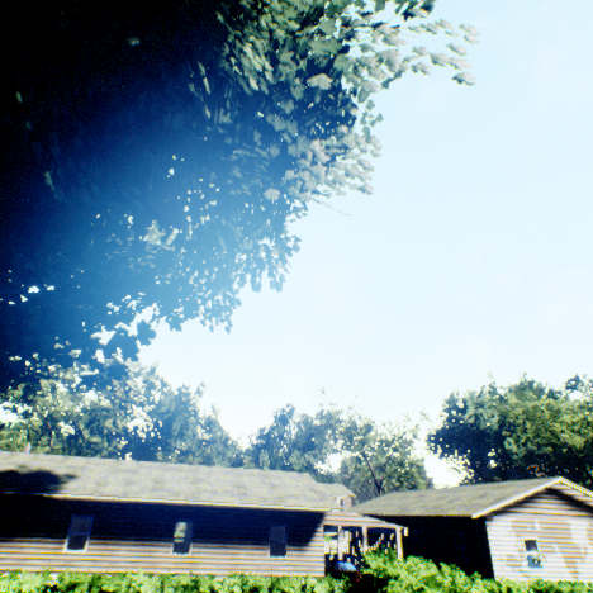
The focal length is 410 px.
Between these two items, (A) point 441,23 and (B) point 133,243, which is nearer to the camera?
(A) point 441,23

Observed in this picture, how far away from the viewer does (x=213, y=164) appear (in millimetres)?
9365

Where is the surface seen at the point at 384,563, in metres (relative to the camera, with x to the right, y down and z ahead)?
(2.36, 7.19, 10.89)

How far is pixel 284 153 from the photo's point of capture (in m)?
10.8

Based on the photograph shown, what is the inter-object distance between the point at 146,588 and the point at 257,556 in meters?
11.7

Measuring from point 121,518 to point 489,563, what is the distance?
19503mm

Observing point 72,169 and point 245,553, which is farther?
point 245,553

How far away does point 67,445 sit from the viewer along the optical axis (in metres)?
51.7

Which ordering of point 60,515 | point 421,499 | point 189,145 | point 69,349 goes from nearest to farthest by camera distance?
point 189,145
point 69,349
point 60,515
point 421,499

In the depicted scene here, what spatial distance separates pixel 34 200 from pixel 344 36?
7.80 m

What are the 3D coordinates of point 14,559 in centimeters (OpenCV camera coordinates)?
(-1316, 1223, 1824)

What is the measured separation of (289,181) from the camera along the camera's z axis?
41.7 ft

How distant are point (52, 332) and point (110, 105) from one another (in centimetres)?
837

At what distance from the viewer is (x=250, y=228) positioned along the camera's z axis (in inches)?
408

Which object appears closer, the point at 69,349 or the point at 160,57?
the point at 160,57

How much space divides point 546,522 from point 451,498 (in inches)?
234

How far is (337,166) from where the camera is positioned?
424 inches

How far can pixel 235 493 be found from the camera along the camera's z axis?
22049mm

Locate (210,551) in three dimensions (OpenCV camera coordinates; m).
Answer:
(-4.44, 13.13, 20.50)

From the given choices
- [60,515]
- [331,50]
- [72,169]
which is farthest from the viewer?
[60,515]

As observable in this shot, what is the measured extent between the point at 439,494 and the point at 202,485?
1898 cm

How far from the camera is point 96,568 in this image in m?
18.9

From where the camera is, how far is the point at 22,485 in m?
19.0
